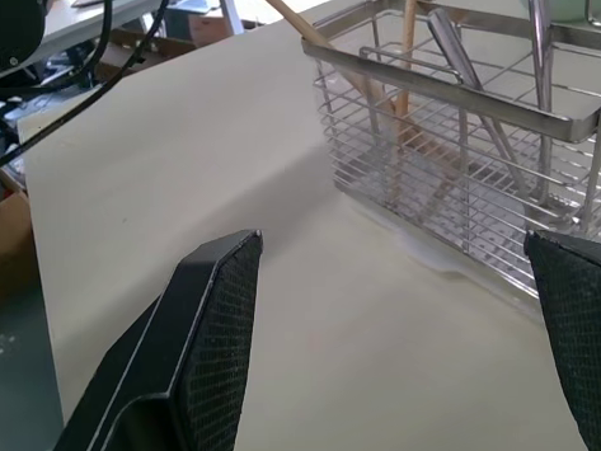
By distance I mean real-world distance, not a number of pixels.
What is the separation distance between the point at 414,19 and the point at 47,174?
1.408 ft

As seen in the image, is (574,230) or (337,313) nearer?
(574,230)

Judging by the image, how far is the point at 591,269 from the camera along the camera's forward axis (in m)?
0.075

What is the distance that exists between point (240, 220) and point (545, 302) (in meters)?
0.341

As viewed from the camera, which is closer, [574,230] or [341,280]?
[574,230]

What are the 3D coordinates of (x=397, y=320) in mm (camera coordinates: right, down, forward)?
(59, 58, 309)

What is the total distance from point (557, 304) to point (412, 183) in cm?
25.1

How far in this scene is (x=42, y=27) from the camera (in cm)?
27.7

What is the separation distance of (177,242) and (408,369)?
0.727 feet

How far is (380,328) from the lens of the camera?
1.006 feet

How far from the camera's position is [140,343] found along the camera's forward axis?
65 mm

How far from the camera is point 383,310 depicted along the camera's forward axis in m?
0.317

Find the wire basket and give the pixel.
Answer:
[491, 148]

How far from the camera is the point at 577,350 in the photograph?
0.080 meters

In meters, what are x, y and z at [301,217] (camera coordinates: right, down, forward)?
(0.001, -0.006, 0.405)

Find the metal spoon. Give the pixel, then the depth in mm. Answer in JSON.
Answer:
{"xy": [464, 70], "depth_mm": 236}

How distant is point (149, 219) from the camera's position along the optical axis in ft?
1.484

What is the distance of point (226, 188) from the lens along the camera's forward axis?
18.11 inches
